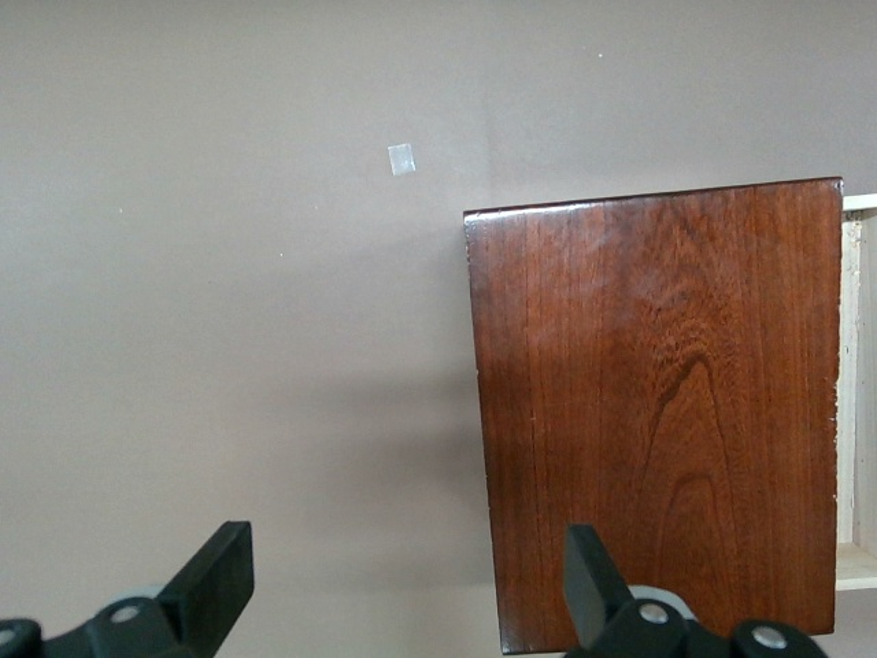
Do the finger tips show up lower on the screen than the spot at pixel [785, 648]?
No.

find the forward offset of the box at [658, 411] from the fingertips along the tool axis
21.6 centimeters.

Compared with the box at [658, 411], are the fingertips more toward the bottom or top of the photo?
Bottom.

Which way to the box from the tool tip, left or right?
Right.

